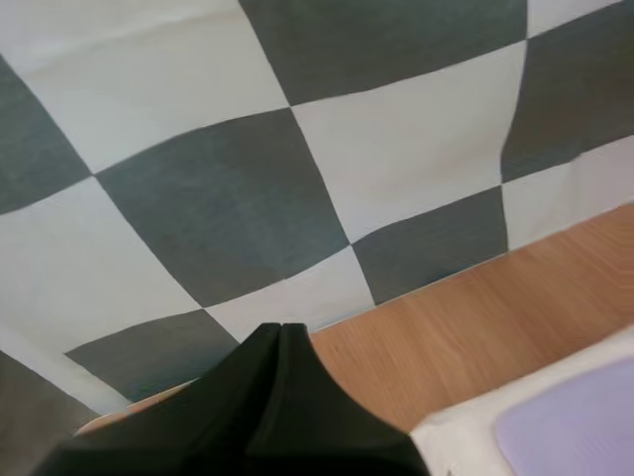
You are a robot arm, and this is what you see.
Input: I'm trying to figure out if the spot at column 260, row 258 or the spot at column 532, row 411 is closer to the camera. Which?
Output: The spot at column 532, row 411 is the nearer one.
Input: How far off is the spot at column 239, row 135 from whoever took this picture?
Output: 11.0 inches.
Input: Of the two, the spot at column 333, row 354 and the spot at column 172, row 145, which is closest to the camera?
Output: The spot at column 172, row 145 is nearer.
Input: Let me know the depth of the spot at column 214, row 161.
Output: Looks like 11.4 inches.
Input: how far is it the spot at column 113, row 211 to the spot at column 333, row 354
Output: Approximately 9.6 inches.
Input: Range to the spot at column 113, row 211?
Output: The spot at column 113, row 211 sits about 11.7 inches away.
